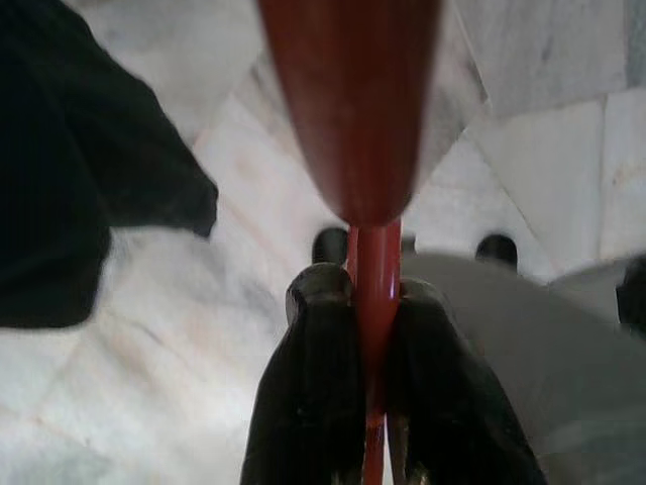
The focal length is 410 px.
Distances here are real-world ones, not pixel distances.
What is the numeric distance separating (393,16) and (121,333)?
667 mm

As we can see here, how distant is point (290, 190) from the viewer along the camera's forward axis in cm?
62.2

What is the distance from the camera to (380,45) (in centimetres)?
7.8

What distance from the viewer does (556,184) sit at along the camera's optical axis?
669 millimetres

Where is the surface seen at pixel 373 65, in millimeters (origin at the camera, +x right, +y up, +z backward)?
(9, 34, -79)

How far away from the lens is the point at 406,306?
7.7 centimetres

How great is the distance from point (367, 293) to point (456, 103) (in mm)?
637

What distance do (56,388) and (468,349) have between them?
0.747 metres

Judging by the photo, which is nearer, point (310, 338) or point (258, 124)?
point (310, 338)

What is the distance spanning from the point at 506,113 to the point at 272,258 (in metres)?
0.433

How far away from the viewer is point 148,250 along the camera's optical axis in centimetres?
61.5

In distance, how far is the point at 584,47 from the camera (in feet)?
2.151

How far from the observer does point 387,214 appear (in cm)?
7.5

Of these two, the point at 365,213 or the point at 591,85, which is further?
the point at 591,85

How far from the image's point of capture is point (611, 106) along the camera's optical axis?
66.9 centimetres

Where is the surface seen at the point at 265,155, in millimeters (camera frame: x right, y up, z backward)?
(-92, 129, -613)

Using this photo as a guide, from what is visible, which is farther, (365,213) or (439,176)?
(439,176)

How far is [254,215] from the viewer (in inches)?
24.47

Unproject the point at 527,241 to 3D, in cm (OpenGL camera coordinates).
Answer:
(32.7, 0.0, -67.2)

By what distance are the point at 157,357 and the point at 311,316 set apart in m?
0.643

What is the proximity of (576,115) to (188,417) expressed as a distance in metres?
0.792
